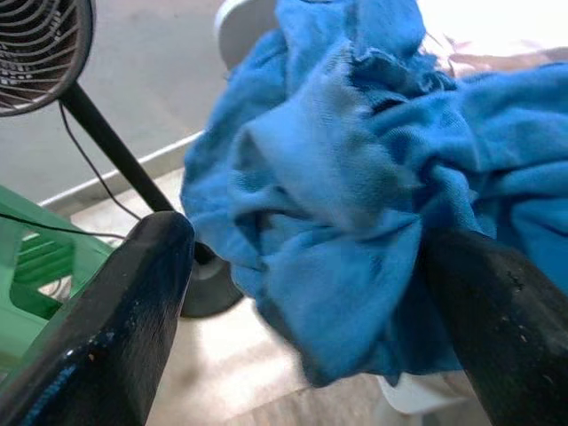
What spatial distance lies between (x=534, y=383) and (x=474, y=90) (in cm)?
8.3

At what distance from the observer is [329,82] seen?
0.277 feet

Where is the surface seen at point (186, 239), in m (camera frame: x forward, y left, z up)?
(0.094, 0.026, -0.006)

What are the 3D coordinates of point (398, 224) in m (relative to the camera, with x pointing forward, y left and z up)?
(0.085, -0.027, -0.002)

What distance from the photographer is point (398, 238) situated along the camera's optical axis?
3.34 inches

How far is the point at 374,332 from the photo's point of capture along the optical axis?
83 millimetres

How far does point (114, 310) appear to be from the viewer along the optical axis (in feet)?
0.20

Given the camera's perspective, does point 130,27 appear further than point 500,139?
Yes

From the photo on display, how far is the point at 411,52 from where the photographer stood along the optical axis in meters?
0.12

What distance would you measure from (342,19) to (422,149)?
0.228 ft

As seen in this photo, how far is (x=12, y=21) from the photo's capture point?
411 mm

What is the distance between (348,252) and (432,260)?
2.1 centimetres

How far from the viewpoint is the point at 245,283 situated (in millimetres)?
134

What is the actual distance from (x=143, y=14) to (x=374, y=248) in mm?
954

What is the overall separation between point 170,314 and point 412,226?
0.06 m

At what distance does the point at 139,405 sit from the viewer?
7.0cm

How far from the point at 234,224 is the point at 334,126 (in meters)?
0.06

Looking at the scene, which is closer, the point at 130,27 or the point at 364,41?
the point at 364,41

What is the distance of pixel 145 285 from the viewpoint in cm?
6.8

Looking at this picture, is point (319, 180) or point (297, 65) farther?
point (297, 65)

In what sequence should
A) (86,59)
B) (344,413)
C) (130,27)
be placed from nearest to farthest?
(86,59)
(344,413)
(130,27)

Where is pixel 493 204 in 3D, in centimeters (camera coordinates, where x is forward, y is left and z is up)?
(10.6, -6.2, 0.3)

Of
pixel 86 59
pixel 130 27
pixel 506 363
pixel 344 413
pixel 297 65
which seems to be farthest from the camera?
pixel 130 27
